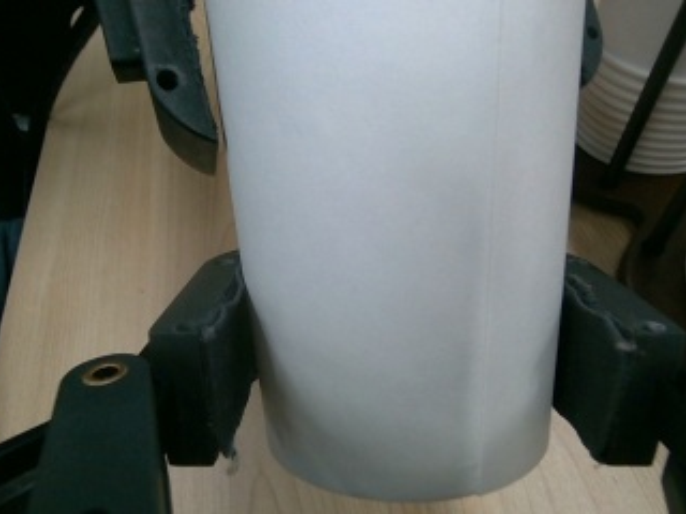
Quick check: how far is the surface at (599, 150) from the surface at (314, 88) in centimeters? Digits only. 20.0
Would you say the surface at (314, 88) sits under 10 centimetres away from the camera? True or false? True
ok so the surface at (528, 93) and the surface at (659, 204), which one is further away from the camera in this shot surface at (659, 204)
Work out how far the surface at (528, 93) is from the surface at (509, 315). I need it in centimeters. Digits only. 3.1
